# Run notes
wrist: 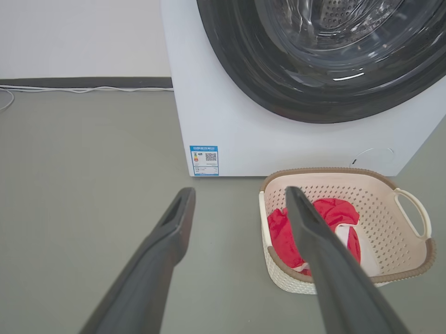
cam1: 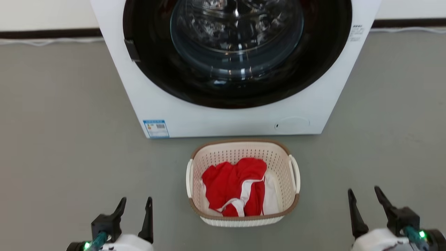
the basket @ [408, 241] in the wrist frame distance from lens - 396 mm
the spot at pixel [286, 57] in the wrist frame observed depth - 383 mm
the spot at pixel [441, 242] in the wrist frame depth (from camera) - 490 mm
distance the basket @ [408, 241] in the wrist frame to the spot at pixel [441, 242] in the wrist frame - 205 mm
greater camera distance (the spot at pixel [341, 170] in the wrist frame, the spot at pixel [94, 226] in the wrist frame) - The spot at pixel [94, 226] in the wrist frame
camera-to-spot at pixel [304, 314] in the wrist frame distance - 424 mm
